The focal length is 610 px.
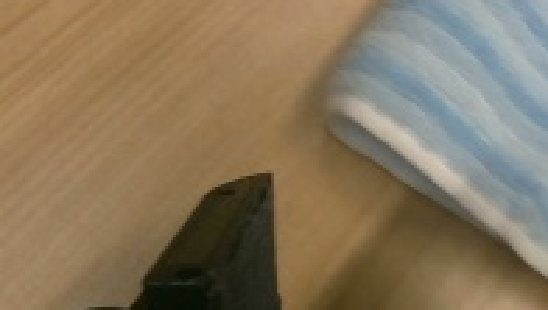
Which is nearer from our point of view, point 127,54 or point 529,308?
point 529,308

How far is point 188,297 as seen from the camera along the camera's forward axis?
72 millimetres

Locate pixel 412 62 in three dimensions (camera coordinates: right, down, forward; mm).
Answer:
(35, -23, 151)

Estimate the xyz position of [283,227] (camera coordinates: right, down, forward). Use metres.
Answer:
(0.003, 0.017, 0.145)

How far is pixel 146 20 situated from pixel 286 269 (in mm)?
72

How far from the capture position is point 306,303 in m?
0.140

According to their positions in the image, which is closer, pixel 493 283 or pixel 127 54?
pixel 493 283

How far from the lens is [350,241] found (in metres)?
0.143

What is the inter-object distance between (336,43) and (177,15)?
0.134 feet

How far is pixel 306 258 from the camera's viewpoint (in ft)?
0.468

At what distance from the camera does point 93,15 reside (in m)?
0.163

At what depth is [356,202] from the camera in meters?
0.146

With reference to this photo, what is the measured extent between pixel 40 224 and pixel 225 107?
0.050 meters

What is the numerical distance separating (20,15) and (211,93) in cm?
5.1

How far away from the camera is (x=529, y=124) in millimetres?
147

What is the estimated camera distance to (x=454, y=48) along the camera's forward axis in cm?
15.2

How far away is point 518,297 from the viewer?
0.138 metres

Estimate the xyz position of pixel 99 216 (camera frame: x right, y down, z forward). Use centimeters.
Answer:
(-4.0, 1.5, 14.8)

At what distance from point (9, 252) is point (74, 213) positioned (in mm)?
16

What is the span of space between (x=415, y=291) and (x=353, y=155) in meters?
0.037
